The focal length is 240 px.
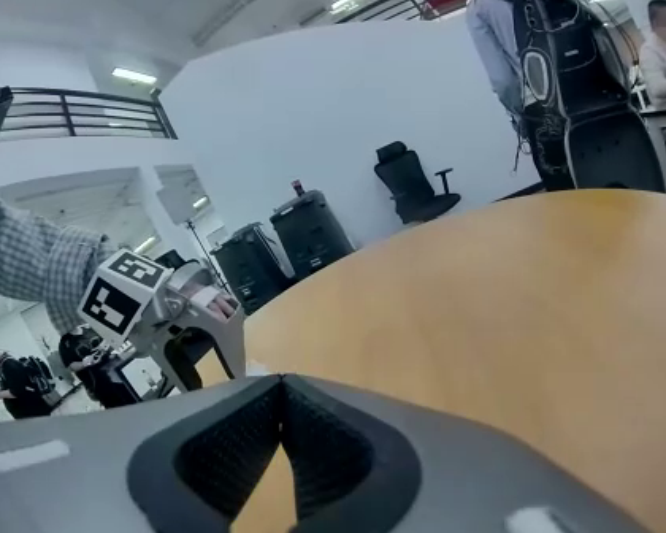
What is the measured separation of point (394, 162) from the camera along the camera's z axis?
220.2 centimetres

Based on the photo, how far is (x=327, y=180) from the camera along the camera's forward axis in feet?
7.94

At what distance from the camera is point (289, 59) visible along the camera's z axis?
6.614 ft

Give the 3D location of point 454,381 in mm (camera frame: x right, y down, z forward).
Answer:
(104, 96, 187)

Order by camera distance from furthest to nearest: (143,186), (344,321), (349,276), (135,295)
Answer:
(143,186)
(349,276)
(344,321)
(135,295)

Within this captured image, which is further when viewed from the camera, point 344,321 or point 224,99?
point 224,99

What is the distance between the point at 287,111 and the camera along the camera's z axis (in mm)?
2222

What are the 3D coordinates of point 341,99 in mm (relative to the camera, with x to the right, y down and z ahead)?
(138, -1669, 2131)

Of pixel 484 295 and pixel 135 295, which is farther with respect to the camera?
pixel 484 295

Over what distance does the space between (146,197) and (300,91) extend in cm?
197.9

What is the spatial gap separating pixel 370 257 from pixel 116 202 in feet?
12.41

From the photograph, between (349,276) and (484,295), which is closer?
(484,295)

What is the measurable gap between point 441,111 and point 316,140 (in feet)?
4.23

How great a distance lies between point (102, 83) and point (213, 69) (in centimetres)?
275.5

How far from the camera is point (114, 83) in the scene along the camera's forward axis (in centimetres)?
259.5

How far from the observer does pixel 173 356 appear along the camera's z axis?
0.25 metres

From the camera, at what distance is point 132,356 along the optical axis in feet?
5.03

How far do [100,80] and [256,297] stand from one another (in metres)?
4.82

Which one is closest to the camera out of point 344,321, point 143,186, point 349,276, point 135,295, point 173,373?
point 135,295

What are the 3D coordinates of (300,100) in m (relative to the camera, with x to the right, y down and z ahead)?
(-0.284, -1.717, 2.170)

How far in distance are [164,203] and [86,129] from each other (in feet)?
4.67

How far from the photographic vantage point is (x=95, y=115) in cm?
156.1

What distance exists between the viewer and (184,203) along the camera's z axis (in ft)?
5.92
